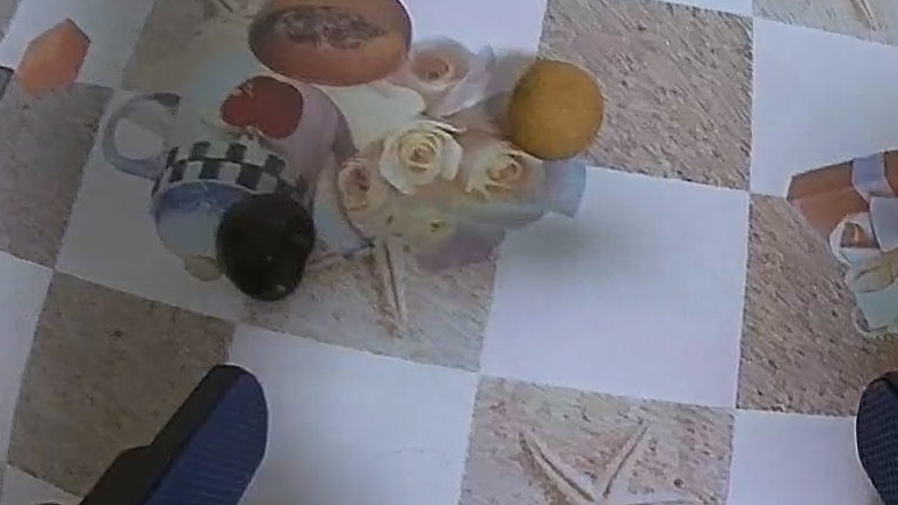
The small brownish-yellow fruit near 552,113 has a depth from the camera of 18.6 cm.
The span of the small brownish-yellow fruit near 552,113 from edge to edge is 2.4 cm.
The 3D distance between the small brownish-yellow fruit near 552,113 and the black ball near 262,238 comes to 8.1 cm.
